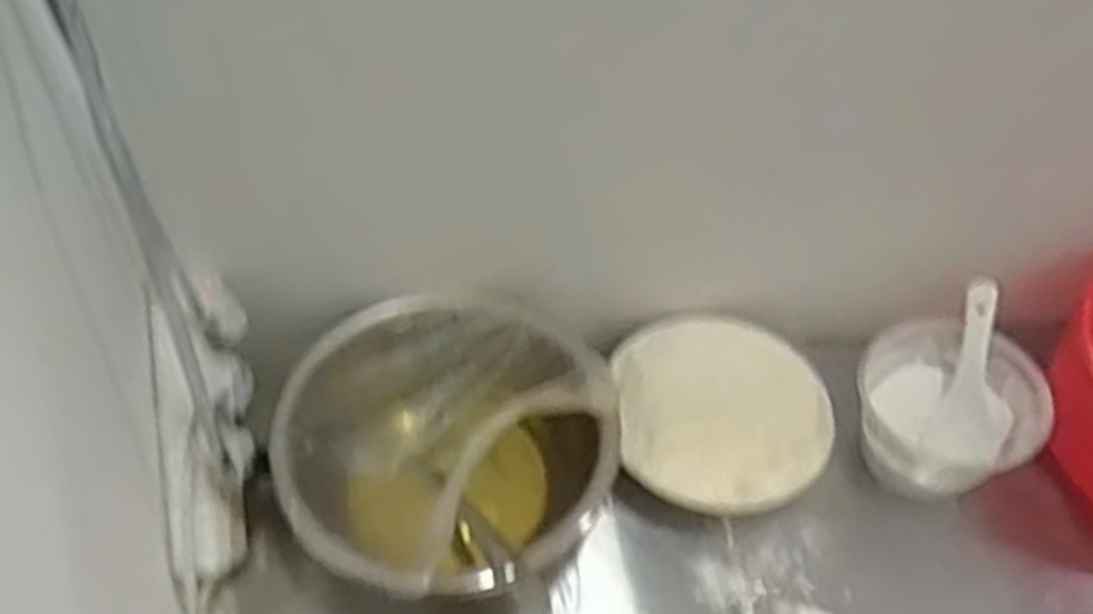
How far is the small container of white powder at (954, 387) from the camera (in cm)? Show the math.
Endpoints: (864, 462), (1043, 372)
Real span ≈ 13.7 cm
Apparent span = √((1043 − 864)² + (462 − 372)²) = 200 px
Focal length ≈ 1020 px
Depth = focal length × real span ÷ apparent span = 1020 × 13.7 ÷ 200 = 69.9 cm
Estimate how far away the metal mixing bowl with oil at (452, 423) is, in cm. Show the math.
Endpoints: (268, 446), (619, 446)
Real span ≈ 23.1 cm
Apparent span = 619 − 268 = 351 px
Depth = focal length × real span ÷ apparent span = 1020 × 23.1 ÷ 351 = 67.1 cm
